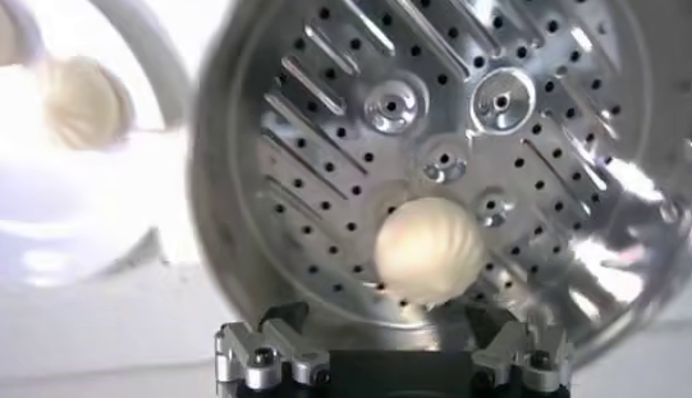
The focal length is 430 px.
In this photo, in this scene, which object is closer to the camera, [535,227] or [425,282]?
[425,282]

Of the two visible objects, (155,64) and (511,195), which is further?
(155,64)

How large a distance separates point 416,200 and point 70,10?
1.052 ft

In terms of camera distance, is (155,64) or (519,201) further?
(155,64)

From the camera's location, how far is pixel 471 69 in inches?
10.44

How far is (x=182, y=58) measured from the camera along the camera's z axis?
39.4 cm

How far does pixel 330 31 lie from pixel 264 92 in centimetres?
5.4

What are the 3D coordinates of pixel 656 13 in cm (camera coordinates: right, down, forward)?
(17.1, -10.2, 22.7)

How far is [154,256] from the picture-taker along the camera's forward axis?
0.47 meters

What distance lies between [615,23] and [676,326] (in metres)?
0.48

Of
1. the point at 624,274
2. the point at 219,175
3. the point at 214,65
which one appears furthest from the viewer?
the point at 624,274

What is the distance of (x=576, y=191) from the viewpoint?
29.5 cm

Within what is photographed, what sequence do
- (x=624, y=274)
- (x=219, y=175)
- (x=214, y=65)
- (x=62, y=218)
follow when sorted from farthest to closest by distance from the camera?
(x=62, y=218)
(x=624, y=274)
(x=219, y=175)
(x=214, y=65)

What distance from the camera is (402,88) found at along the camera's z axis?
0.27 m

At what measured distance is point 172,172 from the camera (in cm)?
41.3

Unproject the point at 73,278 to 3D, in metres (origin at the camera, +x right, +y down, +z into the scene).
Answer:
(-0.290, 0.085, 0.462)

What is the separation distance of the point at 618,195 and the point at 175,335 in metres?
0.48

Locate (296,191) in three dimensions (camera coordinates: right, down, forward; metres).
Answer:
(-0.034, -0.005, 0.292)

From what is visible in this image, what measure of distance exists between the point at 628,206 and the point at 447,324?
0.511 ft

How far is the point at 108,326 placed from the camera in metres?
0.50

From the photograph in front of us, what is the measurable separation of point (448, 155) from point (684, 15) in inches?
5.68

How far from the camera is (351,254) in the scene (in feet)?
1.02

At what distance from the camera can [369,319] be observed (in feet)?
1.08
